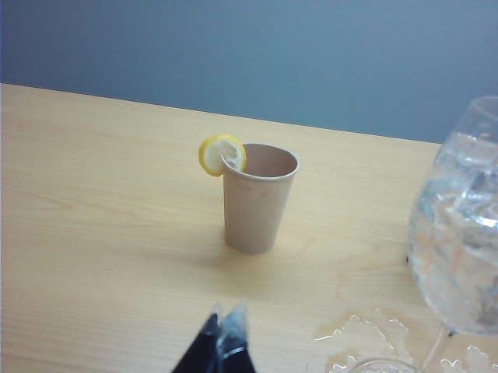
Could you tell me the width of the cup at (254, 190)? I need it in centimetres. 6.0 centimeters
Checking: how far is the cup at (254, 190) from my camera right now? I need it in centimetres. 30.7 centimeters
Sanity check: how long is the cup at (254, 190) really? I need it in centimetres. 11.1 centimeters
